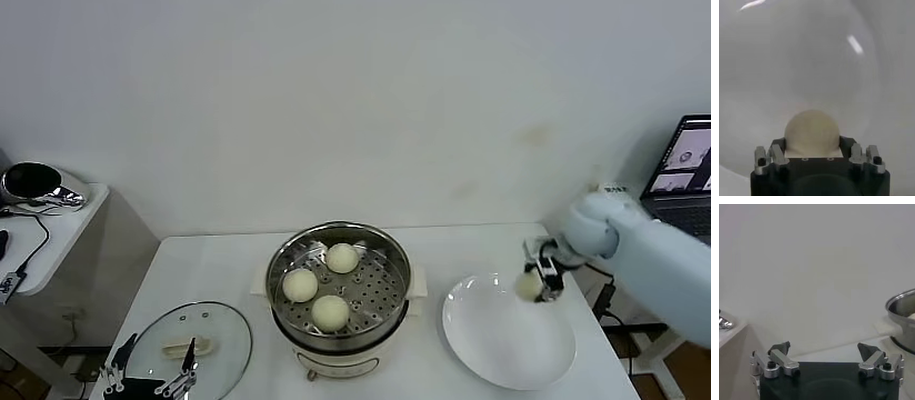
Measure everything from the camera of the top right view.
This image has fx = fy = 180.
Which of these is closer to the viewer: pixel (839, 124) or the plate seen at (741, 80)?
plate seen at (741, 80)

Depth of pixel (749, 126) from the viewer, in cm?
27.1

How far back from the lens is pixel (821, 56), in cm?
28.8

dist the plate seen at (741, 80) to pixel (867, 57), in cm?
21.2

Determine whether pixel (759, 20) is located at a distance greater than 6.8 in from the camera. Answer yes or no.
Yes

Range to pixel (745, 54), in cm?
25.4

